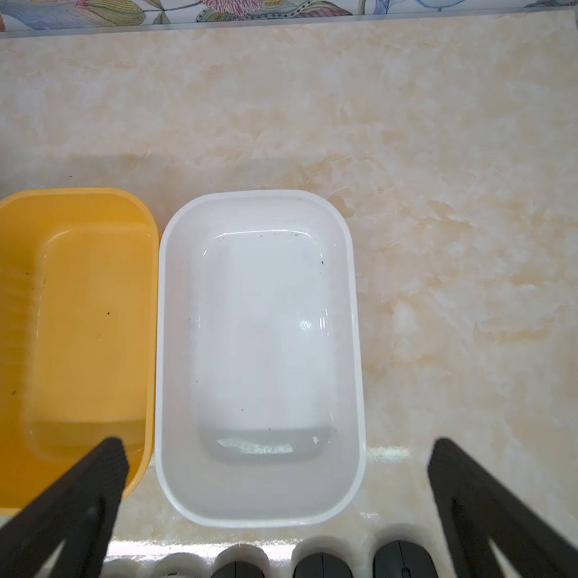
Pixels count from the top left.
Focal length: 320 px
* **camera-to-black mice seen at column 401, row 558 distance:** 10.9 in
* **lateral correction for the black mice seen at column 401, row 558:** right by 4.2 in
* **Up or down in image to aim the gripper at the black mice seen at column 401, row 558:** down
